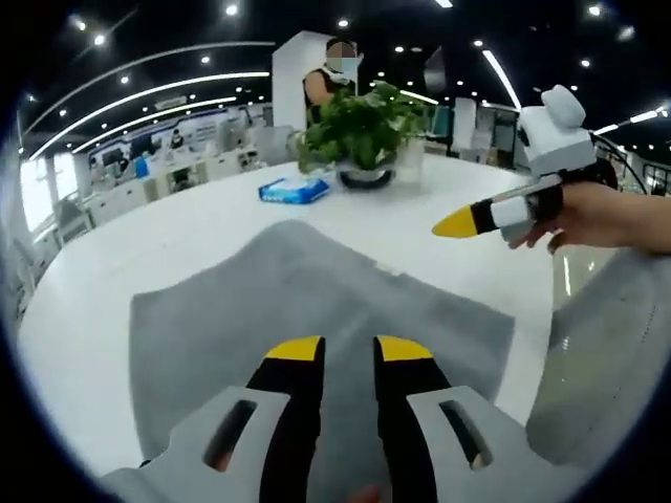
(1) In terms of depth, which comes first from the camera: the white table @ (157, 241) or the grey towel @ (315, 314)?
Solution: It looks like the grey towel is nearer.
(2) Please tell me whether the spot at (232, 284) or the spot at (261, 93) is farther from the camera.
Solution: The more distant is the spot at (261, 93).
(3) Find the distance between the spot at (210, 235) and the camera.
Solution: Estimated at 395 millimetres.
(4) I'm trying to figure out if the spot at (408, 169) or the spot at (333, 332) is closer to the camera. Which?
Solution: The spot at (333, 332) is nearer.
(5) I want the one farther from the camera, the spot at (199, 161) or the spot at (494, 285).
Solution: The spot at (199, 161), it's more distant.
(6) Determine the distance from the grey towel @ (315, 314) to the white table @ (157, 241).
Solution: approx 437 millimetres
